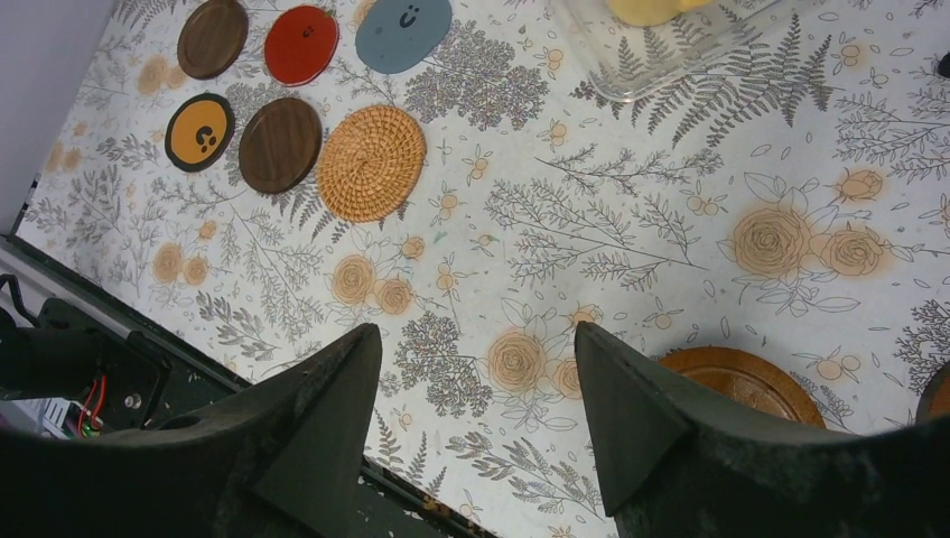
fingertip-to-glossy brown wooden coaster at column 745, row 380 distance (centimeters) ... 19.5
